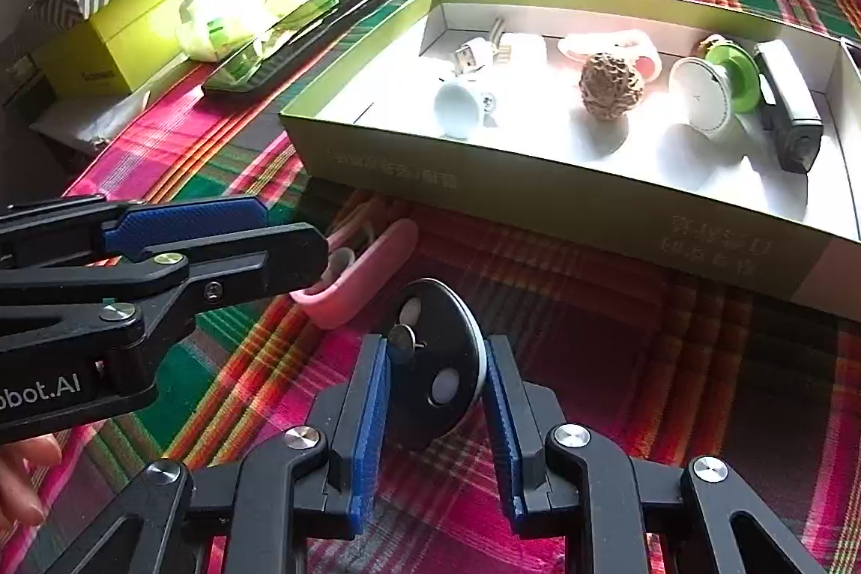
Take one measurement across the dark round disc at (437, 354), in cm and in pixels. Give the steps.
True span ≈ 4.1 cm
Endpoints: (437, 281), (437, 438)
Span in the image = 438 - 281 = 157 px
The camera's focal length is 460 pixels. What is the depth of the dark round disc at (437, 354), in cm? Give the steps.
Distance from the camera = focal length × true span / span in the image = 460 × 4.1 / 157 = 12.0 cm
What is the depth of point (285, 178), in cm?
21.3
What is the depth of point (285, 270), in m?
0.12
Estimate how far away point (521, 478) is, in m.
0.07
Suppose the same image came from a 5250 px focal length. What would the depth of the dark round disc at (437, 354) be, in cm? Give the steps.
Distance from the camera = focal length × true span / span in the image = 5250 × 4.1 / 157 = 137.1 cm
